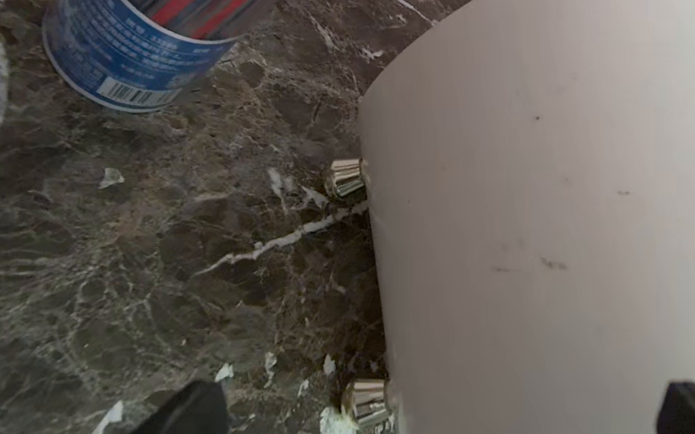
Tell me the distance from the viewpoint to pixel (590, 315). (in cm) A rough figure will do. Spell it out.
fourteen centimetres
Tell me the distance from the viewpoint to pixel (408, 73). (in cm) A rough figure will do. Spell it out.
twenty-one centimetres
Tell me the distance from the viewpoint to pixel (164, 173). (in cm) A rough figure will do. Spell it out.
twenty-six centimetres
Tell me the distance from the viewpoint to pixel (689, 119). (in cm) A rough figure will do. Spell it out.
thirteen centimetres
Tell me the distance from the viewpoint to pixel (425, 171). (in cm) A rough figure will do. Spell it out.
twenty centimetres
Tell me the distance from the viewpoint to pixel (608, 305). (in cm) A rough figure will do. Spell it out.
fourteen centimetres
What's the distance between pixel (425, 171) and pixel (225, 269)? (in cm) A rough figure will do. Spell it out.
twelve centimetres
